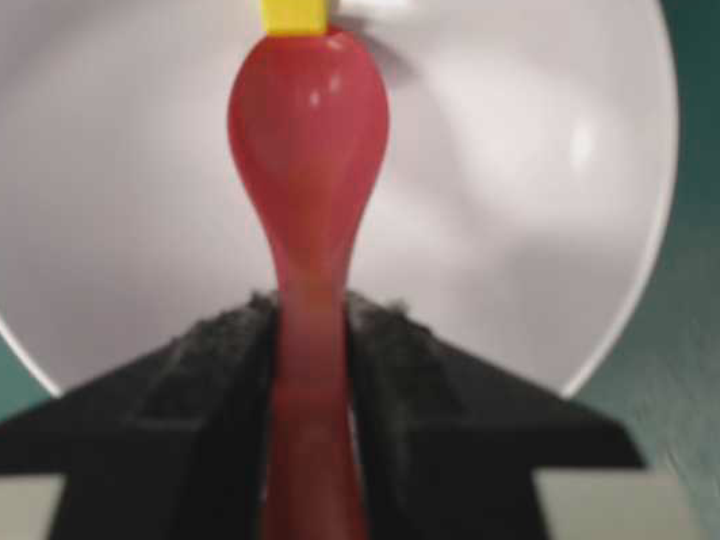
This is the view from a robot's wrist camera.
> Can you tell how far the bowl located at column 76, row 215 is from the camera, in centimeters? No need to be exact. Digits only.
22
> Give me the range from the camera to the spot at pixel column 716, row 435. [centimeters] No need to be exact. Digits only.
26
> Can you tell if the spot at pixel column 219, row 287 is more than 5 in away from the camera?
yep
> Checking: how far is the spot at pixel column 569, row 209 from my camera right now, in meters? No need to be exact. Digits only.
0.21
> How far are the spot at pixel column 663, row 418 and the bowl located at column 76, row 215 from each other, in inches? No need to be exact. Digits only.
7
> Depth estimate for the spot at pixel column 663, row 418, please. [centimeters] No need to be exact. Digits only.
27
